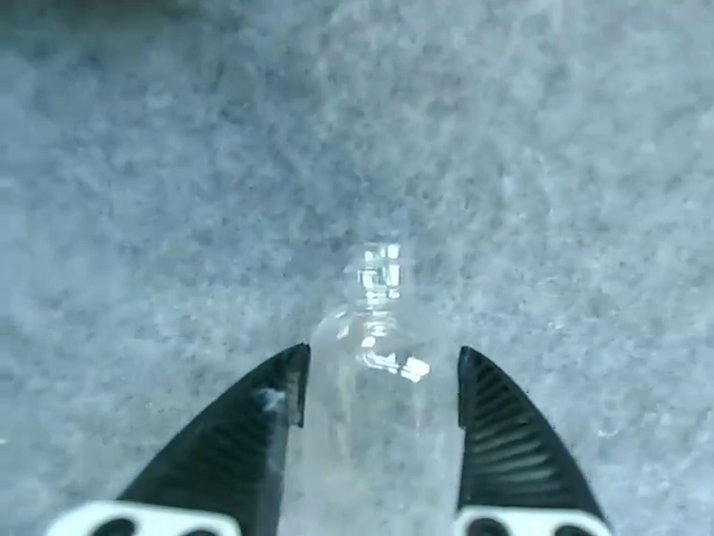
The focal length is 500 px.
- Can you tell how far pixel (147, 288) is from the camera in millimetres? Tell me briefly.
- Approximately 137 millimetres.
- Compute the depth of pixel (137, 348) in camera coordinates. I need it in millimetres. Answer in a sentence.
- I'd estimate 142 millimetres.
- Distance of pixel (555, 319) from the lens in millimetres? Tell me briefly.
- Around 148 millimetres.
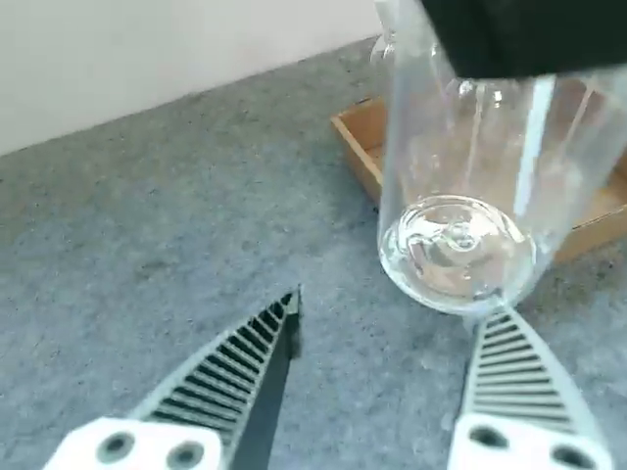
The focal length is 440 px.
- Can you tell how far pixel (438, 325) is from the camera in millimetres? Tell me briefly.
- Approximately 248 millimetres.
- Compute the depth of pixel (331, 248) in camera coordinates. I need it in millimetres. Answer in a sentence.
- I'd estimate 296 millimetres.
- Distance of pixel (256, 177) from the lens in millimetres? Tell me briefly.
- Around 353 millimetres.
